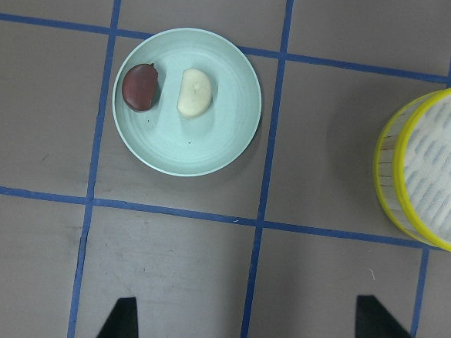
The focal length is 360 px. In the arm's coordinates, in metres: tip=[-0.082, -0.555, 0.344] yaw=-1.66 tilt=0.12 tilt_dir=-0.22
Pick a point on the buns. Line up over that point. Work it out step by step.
Buns: pixel (196, 94)
Going straight down, the gripper lands at: (221, 219)
Gap right in the image ≈ -0.033 m
Gap up in the image ≈ 0.169 m
Image right, in the arm's axes = (cos(yaw), sin(yaw)) = (cos(-1.66), sin(-1.66)) = (-0.089, -0.996)
Image up, in the arm's axes = (-sin(yaw), cos(yaw)) = (0.996, -0.089)
Move = gap right × image right + gap up × image up = -0.033 × (-0.089, -0.996) + 0.169 × (0.996, -0.089) = (0.171, 0.018) m
New position = tip + move = (-0.082, -0.555) + (0.171, 0.018) = (0.089, -0.537) m
Distance to move = √(0.171² + 0.018²) = 0.172 m
Lined up already (within 0.02 m)? 0.172 ≥ 0.02, so no
